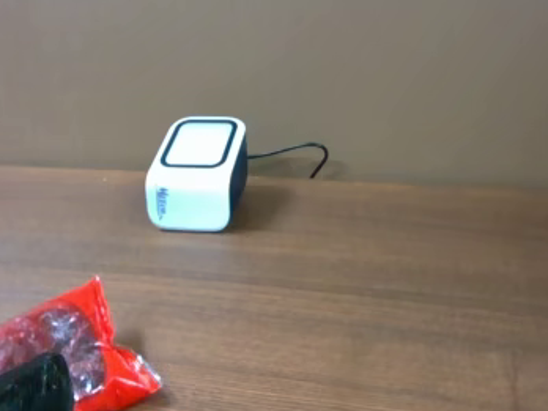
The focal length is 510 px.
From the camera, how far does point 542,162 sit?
569 mm

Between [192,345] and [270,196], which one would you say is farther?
[270,196]

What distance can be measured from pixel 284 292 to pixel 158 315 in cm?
10.4

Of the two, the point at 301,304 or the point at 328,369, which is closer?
the point at 328,369

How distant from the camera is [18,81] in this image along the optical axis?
0.696 meters

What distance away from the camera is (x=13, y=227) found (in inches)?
22.76

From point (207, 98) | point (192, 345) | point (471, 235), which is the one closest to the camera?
point (192, 345)

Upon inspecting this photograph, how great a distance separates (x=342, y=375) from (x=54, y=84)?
0.547 metres

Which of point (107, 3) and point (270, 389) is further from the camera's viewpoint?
point (107, 3)

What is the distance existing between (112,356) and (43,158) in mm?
489

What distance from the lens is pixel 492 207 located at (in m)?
0.544

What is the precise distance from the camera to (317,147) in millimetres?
632

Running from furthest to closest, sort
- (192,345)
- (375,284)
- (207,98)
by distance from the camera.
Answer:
(207,98)
(375,284)
(192,345)

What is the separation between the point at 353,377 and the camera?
344mm

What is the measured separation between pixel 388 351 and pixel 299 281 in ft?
0.365

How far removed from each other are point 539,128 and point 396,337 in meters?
0.331

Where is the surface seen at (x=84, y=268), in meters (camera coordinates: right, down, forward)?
(-0.175, 0.058, 0.491)

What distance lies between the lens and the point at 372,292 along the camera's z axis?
42.7 cm

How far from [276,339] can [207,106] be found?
1.161ft

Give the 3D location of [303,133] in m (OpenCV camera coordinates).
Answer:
(0.037, -0.089, 0.628)

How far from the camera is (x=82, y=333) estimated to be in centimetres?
35.0

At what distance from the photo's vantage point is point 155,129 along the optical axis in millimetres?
679

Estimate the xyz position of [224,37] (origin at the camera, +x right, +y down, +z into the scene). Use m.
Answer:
(-0.057, -0.198, 0.600)
